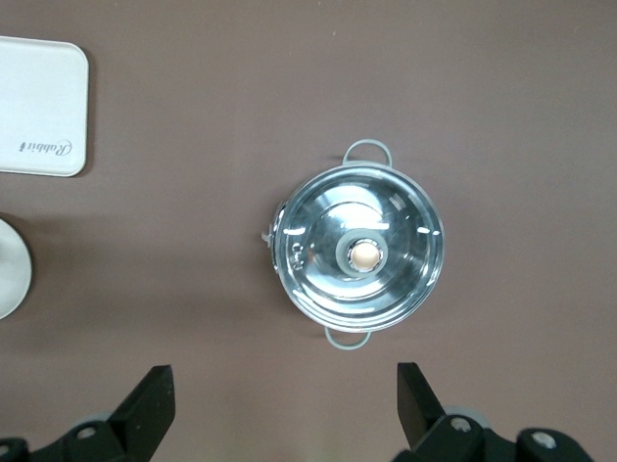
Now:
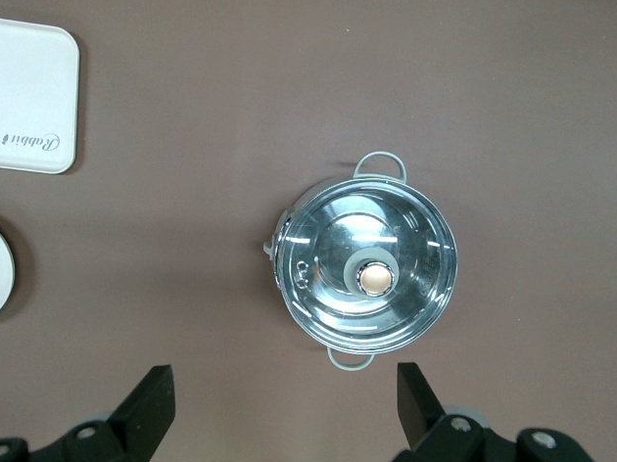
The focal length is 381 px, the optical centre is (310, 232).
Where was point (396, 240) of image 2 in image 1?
[387, 226]
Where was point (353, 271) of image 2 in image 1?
[343, 250]
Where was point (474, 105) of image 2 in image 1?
[456, 97]
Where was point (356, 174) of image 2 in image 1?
[345, 162]
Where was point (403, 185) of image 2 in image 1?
[389, 170]
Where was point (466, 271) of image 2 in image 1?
[458, 255]
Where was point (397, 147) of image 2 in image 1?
[385, 139]
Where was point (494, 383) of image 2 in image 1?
[491, 364]
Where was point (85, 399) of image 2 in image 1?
[98, 391]
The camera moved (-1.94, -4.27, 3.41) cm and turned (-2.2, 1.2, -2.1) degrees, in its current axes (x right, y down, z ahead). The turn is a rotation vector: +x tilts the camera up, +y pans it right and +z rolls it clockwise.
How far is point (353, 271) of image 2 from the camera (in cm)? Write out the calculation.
Match in image 1: (343, 250)
Lens distortion: small
With the camera's turn undone = (343, 250) rotated by (2.2, -1.2, 2.1) degrees = (335, 236)
Shift in y = 236 - 271 = -35 px
Pixels from centre = 236 - 232 = 4 px
Depth = (focal length * move down - pixels from centre * move ahead) / shift = (381 * (-4.27) - 4 * 3.41) / (-35) = (-1626.87 - 13.64) / (-35) = -1640.51 / (-35) = 46.9 cm
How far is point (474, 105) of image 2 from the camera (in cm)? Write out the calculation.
Match in image 1: (456, 97)
Lens distortion: small
With the camera's turn undone = (456, 97) rotated by (2.2, -1.2, 2.1) degrees = (454, 87)
Shift in x = 454 - 474 = -20 px
Pixels from centre = 454 - 310 = 144 px
Depth = (focal length * move right - pixels from centre * move ahead) / shift = (381 * (-1.94) - 144 * 3.41) / (-20) = (-739.14 - 491.04) / (-20) = -1230.18 / (-20) = 61.5 cm
